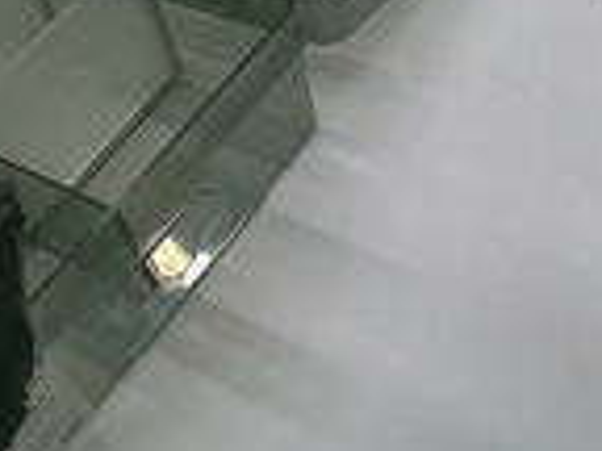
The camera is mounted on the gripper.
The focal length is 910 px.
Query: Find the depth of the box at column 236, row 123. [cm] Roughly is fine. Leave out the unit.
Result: 19
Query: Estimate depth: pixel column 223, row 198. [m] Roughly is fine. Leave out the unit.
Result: 0.18
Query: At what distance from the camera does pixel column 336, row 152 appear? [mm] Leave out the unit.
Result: 226
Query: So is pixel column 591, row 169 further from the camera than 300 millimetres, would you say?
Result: no
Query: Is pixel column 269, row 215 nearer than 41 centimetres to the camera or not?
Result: yes
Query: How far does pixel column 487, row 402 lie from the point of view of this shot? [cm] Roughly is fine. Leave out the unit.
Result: 18
